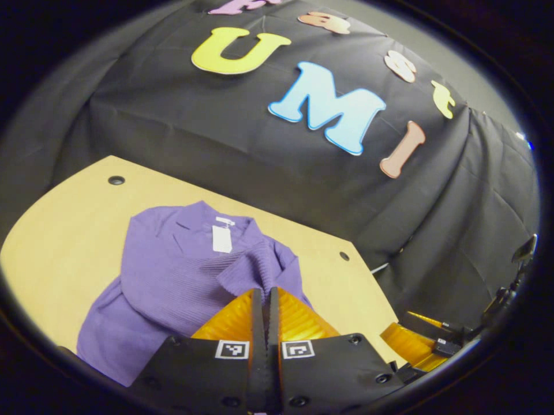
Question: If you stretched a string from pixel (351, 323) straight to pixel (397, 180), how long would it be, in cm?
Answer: 71.3 centimetres

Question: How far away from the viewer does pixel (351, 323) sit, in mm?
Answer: 388 millimetres

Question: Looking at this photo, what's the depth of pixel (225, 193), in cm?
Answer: 71.7 centimetres

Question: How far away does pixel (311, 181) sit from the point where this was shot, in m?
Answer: 0.720 metres

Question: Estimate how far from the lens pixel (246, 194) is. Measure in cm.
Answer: 72.7 centimetres

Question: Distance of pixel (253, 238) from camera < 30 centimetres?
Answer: no

